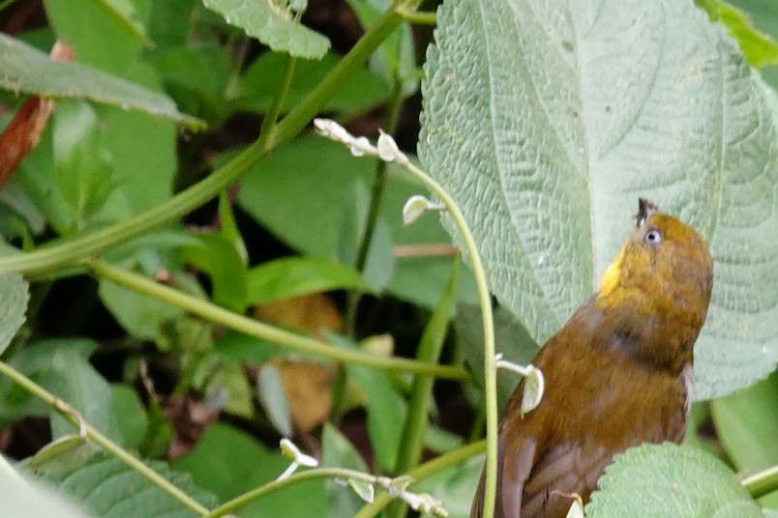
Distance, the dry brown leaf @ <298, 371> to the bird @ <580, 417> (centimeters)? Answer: 22 cm.
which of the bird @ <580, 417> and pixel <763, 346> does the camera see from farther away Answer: The bird @ <580, 417>.
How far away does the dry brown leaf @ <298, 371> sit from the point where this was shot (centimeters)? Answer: 79 cm.
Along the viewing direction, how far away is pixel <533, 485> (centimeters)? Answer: 57 cm.
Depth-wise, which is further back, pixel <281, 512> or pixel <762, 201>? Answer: Pixel <281, 512>.
